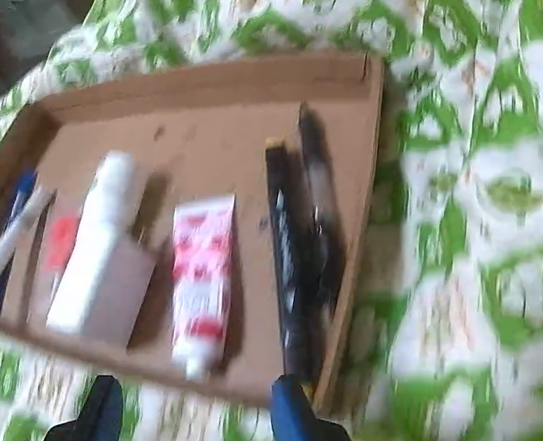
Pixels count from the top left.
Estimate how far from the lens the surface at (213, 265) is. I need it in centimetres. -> Approx. 22.1 centimetres
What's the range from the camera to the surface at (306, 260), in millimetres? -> Approx. 212 millimetres
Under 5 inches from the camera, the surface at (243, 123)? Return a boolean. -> False
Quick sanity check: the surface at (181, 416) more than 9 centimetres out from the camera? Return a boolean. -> True
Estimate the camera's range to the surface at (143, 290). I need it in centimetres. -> Approx. 23.1 centimetres
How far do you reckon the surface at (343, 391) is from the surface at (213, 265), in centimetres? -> Approx. 9.2 centimetres
